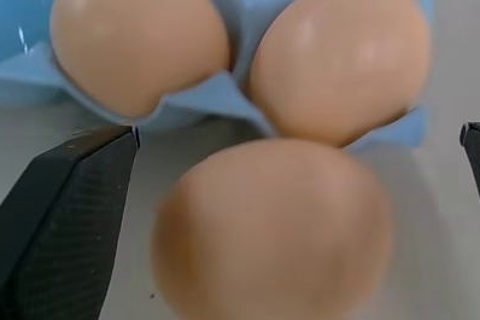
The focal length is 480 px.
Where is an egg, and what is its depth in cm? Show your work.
Pixel: (269, 237)
Edge pixels: (151, 242), (391, 242)
Size in the image = 391 − 151 = 240 px
Real size ≈ 4.4 cm
Distance = focal length × real size ÷ size in the image = 480 × 4.4 ÷ 240 = 8.8 cm
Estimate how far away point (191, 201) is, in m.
0.085
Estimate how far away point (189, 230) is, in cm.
8.3
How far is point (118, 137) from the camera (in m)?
0.099
